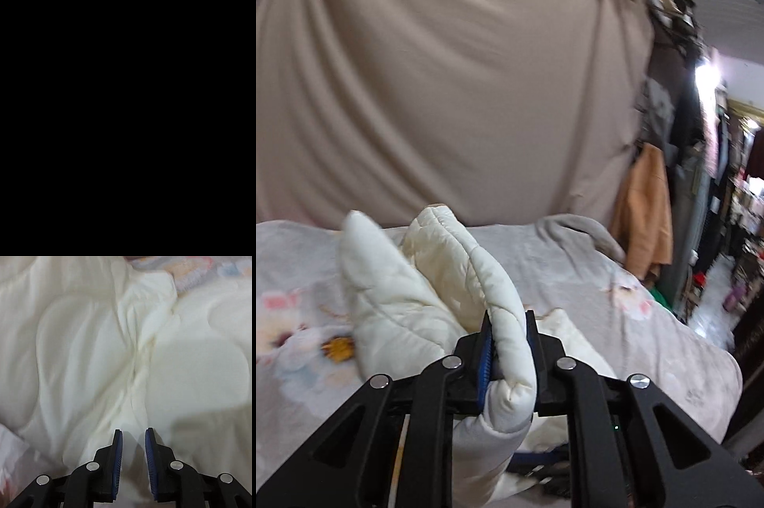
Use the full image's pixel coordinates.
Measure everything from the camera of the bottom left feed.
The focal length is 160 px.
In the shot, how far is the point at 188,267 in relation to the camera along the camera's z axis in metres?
0.316

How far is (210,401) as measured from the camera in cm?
12.3

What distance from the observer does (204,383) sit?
13.2 centimetres

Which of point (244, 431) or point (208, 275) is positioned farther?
point (208, 275)

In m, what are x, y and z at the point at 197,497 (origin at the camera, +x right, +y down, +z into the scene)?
(0.030, 0.048, 0.051)

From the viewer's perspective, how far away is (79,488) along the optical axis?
6.0 cm

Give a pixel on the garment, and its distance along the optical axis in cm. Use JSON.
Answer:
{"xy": [198, 365], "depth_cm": 14.2}

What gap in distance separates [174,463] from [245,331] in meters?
0.138

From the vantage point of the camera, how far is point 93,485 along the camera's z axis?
0.068 m

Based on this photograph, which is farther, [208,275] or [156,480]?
[208,275]

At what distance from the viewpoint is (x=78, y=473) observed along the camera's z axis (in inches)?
2.78

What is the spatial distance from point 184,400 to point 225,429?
45 mm

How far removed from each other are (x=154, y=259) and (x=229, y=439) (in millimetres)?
592

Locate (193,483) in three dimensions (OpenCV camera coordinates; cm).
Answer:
(3.1, 4.6, 6.0)

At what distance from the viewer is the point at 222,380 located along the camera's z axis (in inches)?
4.82

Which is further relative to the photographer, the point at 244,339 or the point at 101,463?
the point at 244,339

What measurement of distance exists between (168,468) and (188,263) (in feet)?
1.486

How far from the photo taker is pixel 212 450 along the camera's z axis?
105mm
